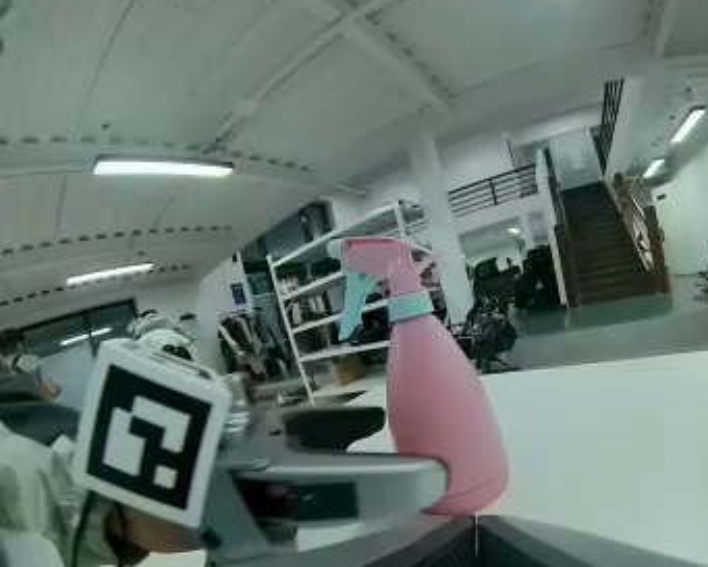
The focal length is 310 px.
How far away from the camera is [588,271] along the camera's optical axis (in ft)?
12.142

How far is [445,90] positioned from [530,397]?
3.239 metres

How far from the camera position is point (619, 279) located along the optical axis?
335.8 centimetres

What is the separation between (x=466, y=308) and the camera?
9.536ft

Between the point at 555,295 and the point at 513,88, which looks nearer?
the point at 513,88

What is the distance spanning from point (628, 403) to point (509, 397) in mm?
155

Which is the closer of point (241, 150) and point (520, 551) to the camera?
point (520, 551)

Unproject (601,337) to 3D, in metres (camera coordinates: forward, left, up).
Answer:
(2.278, -2.258, -0.406)

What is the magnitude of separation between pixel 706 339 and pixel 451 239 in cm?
263.8

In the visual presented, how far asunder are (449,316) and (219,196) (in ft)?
9.668

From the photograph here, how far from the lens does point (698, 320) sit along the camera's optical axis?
5.456 feet

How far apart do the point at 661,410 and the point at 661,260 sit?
449.5cm

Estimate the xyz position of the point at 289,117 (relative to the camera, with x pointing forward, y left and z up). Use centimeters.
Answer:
(293.0, 63.1, 148.3)

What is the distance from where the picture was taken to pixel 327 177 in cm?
390.2

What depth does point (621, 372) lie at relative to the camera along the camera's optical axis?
0.924ft

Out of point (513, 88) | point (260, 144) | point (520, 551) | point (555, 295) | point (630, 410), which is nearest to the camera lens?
point (520, 551)

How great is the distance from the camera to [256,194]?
13.220 ft

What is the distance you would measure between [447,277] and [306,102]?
2.026m

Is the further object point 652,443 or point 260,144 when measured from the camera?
point 260,144

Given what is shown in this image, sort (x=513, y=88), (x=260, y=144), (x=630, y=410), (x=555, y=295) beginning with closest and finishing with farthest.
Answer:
1. (x=630, y=410)
2. (x=513, y=88)
3. (x=260, y=144)
4. (x=555, y=295)

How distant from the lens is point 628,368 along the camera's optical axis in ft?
0.939

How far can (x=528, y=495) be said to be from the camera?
162mm

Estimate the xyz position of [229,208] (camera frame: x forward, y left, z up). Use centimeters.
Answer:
(418.6, 156.6, 94.9)
